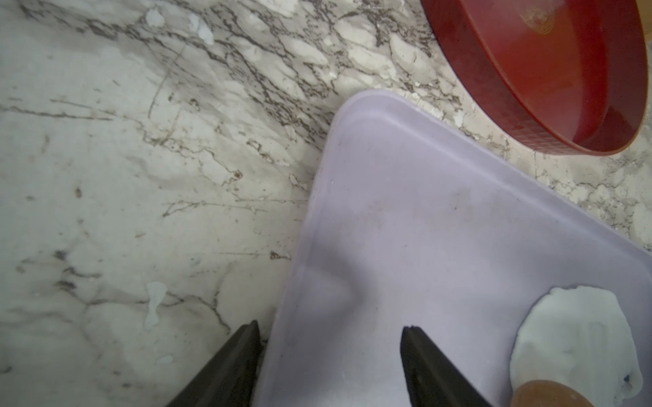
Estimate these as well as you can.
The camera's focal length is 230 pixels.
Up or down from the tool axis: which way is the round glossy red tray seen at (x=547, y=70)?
Shift up.
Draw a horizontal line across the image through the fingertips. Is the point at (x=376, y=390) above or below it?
The point at (x=376, y=390) appears below the fingertips in the image.
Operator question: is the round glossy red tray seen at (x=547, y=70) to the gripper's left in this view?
No
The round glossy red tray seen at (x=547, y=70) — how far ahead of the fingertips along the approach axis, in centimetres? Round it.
Estimated 18 centimetres.
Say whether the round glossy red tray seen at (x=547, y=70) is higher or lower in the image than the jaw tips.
In the image, the round glossy red tray seen at (x=547, y=70) appears higher than the jaw tips.
